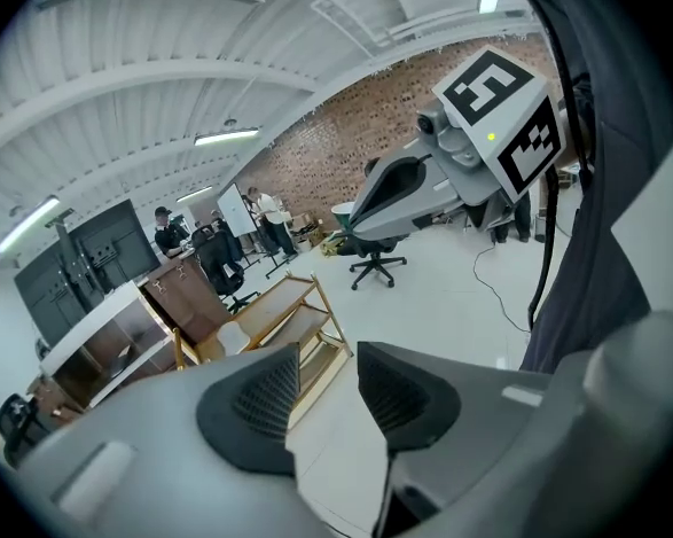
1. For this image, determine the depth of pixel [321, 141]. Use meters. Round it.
2.55m.
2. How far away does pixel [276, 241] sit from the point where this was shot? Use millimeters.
3334mm.
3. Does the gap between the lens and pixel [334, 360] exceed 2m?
No.
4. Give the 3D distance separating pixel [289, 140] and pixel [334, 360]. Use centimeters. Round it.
365cm.
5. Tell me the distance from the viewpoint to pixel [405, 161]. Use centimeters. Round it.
14cm.
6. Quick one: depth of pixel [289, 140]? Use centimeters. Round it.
279cm.
